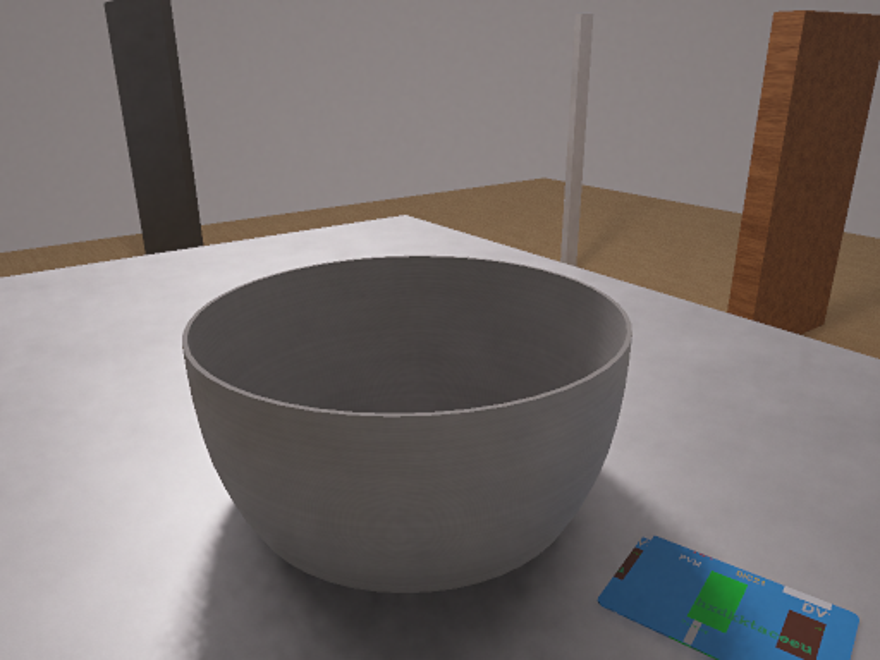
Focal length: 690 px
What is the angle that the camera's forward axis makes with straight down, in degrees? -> 69
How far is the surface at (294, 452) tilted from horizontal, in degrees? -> 88
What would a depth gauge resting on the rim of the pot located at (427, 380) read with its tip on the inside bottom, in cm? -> 8.8
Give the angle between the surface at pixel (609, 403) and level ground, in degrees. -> 87
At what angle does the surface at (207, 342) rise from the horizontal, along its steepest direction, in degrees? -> 88
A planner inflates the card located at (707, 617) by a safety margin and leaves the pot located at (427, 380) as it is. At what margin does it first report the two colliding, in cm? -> 2.7
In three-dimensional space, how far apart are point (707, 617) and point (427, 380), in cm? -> 21.5
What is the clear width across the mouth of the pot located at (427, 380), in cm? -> 19.8
